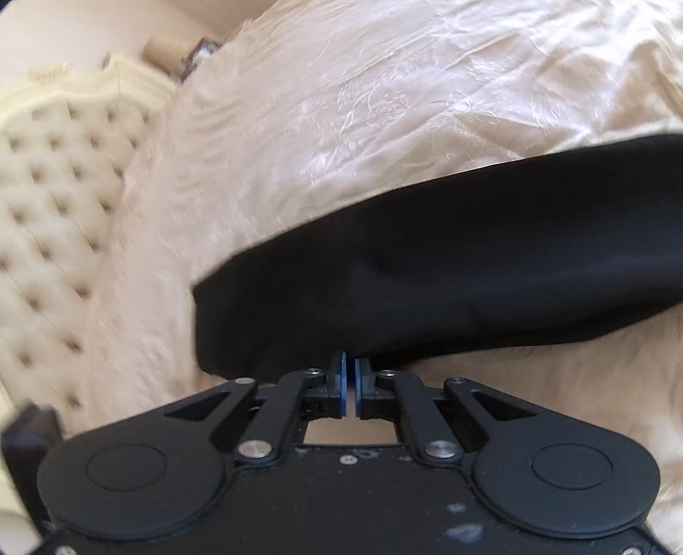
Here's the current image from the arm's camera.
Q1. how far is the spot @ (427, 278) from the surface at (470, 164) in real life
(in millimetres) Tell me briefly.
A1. About 94 mm, straight-line.

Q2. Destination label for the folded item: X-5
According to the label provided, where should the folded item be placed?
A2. X-5

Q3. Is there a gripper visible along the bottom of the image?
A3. Yes, a gripper is visible.

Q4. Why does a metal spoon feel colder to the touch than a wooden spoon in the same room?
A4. Metal conducts heat away from the hand faster than wood does.

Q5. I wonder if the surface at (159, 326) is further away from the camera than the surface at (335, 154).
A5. Yes

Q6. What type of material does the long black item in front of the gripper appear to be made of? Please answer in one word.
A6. Fabric

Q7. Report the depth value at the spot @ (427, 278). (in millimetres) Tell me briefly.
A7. Around 196 mm.

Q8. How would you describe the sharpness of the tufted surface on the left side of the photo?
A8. Slightly blurry

